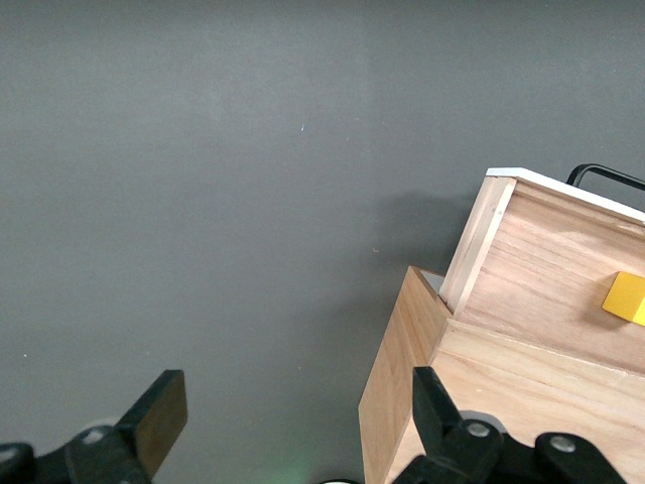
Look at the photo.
What's the depth of the spot at pixel (171, 35) in this frame? No need to be exact.
21in
Which object lies further away from the lens, the spot at pixel (454, 394) or the spot at pixel (588, 129)?
the spot at pixel (588, 129)
Distance from the spot at pixel (367, 125) to the spot at pixel (454, 394)? No need to be exact.
14in
The spot at pixel (367, 125) — depth? No need to be exact.
21in
The spot at pixel (336, 344): less than 50in from camera? Reply YES or NO.
YES
closer to camera: the spot at pixel (288, 56) or the spot at pixel (235, 329)?
the spot at pixel (288, 56)
dist the spot at pixel (336, 344) to the spot at pixel (288, 56)? No need to be exact.
17in
